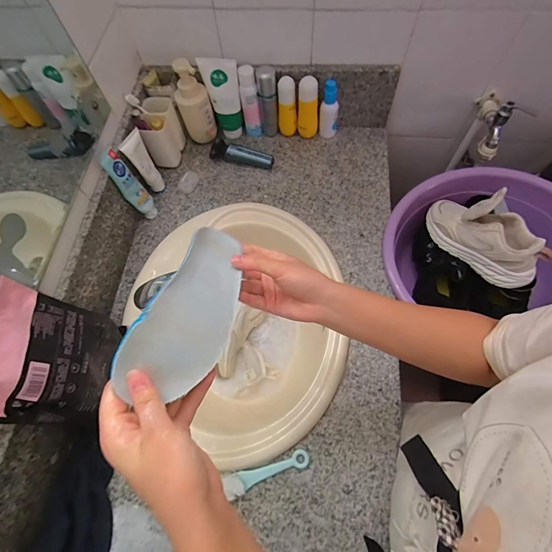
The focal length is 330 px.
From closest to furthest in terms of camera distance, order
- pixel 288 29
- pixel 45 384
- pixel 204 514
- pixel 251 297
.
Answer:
pixel 204 514, pixel 251 297, pixel 45 384, pixel 288 29

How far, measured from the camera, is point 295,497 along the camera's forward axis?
0.546 meters

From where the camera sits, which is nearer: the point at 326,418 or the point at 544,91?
the point at 326,418

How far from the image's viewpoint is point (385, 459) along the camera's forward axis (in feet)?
1.835

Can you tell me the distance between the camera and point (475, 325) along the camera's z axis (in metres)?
0.395

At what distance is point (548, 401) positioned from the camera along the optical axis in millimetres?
256

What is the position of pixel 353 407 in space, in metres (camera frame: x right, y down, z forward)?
(0.142, 0.239, 0.595)

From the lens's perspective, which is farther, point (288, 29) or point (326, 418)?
point (288, 29)

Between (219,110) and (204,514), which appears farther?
(219,110)

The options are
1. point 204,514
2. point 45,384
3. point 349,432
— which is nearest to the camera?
point 204,514

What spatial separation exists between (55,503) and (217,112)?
33.89 inches

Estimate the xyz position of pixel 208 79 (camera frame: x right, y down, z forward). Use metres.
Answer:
(-0.152, -0.446, 0.742)

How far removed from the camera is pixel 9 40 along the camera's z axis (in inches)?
30.01

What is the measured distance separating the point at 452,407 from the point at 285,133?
2.388 feet

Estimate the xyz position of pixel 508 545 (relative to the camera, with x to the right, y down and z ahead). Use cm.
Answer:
(16.3, 18.8, 22.9)

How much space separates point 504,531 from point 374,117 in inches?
33.22

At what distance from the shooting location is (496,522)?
9.76 inches

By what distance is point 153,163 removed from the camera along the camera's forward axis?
2.592 ft

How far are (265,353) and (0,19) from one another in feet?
3.091

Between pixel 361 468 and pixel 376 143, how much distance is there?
2.383ft

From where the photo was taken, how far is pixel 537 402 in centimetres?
26.6

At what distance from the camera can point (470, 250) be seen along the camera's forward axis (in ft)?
2.251

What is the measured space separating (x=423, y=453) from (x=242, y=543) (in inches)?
11.40
